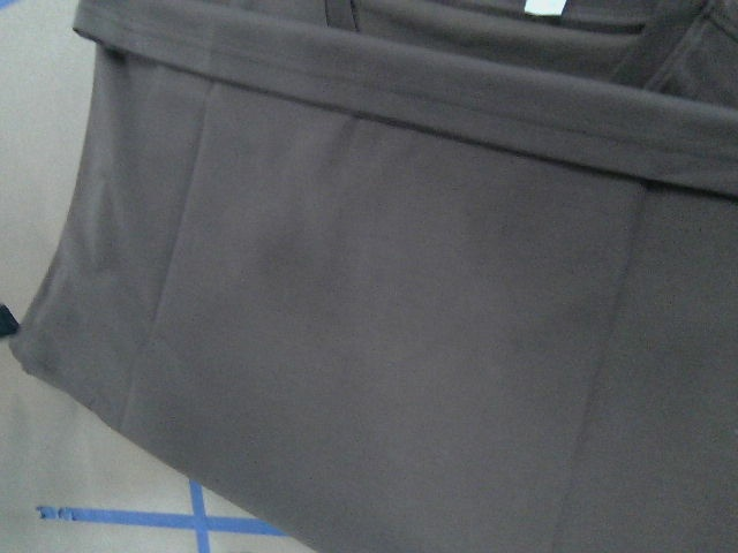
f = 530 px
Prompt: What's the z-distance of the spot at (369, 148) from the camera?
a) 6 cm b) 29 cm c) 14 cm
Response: b

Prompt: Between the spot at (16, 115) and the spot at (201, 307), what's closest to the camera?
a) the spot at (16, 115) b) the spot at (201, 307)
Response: b

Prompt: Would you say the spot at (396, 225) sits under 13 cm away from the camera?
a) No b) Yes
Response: a

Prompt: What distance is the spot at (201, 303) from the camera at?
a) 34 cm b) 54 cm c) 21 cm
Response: a

